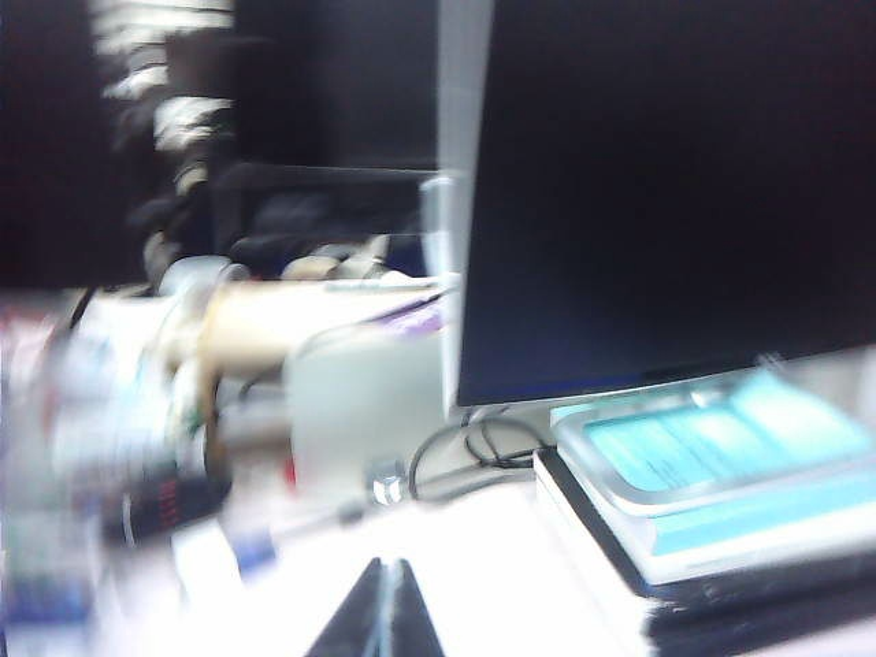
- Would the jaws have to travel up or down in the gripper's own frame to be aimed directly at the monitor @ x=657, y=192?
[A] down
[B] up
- A
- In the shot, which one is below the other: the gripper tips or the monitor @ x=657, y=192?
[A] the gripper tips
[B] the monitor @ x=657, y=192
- A
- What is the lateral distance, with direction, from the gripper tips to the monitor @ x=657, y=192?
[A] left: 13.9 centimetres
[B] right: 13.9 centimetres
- B
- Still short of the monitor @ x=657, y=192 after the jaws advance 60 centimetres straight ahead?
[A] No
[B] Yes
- A
